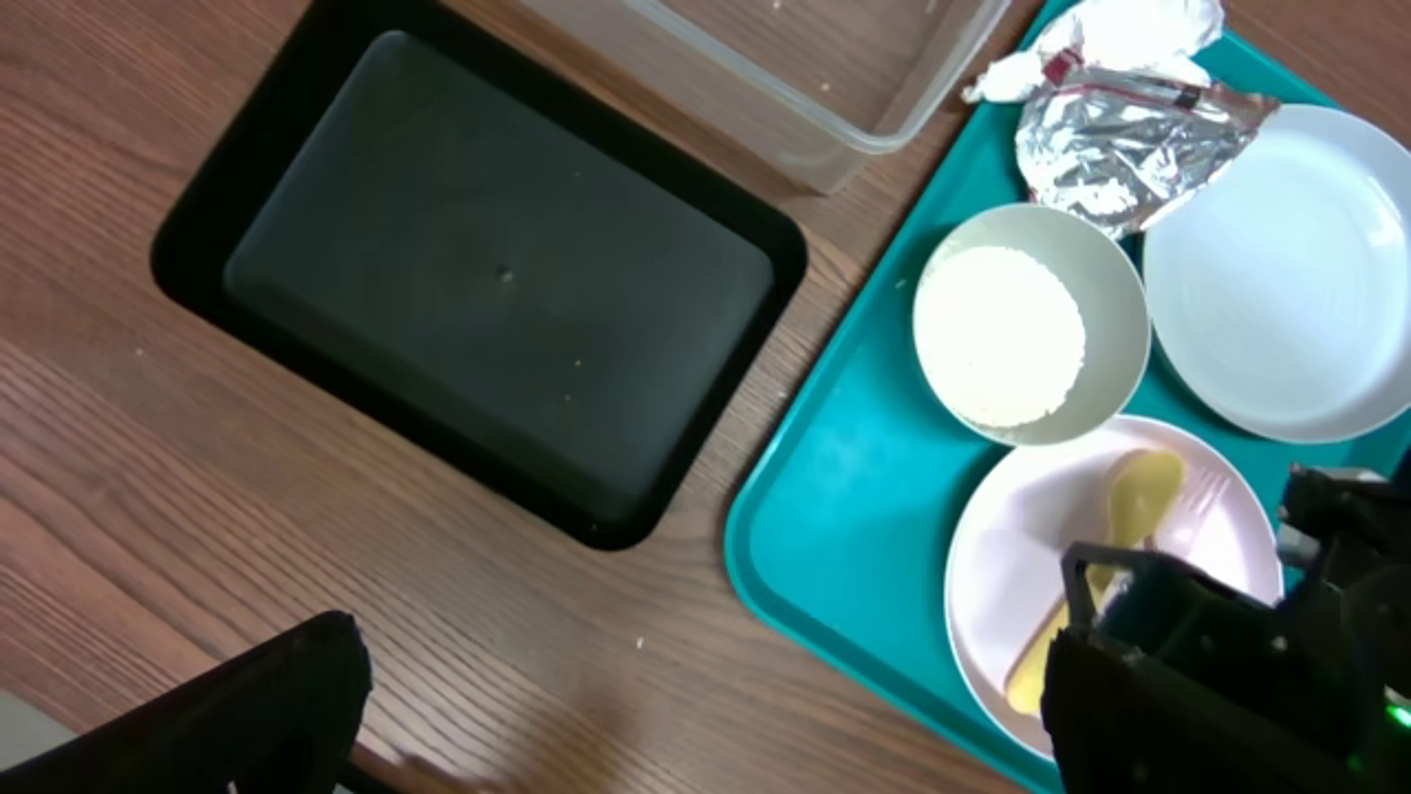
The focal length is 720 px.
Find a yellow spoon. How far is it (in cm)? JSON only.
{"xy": [1149, 473], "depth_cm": 38.3}
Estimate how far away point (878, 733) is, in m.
0.383
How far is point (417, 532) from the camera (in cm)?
37.0
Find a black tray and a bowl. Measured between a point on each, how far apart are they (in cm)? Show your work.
Black tray: pixel (444, 234), depth ≈ 37.4 cm
Bowl: pixel (1030, 230), depth ≈ 36.4 cm
Difference in the image plane ≈ 30.3 cm
Depth difference = 37.4 - 36.4 = 1.0 cm
Distance = sqrt(difference in the image plane^2 + depth difference^2) = sqrt(30.3^2 + 1.0^2) = 30.3 cm
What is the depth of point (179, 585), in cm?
36.0
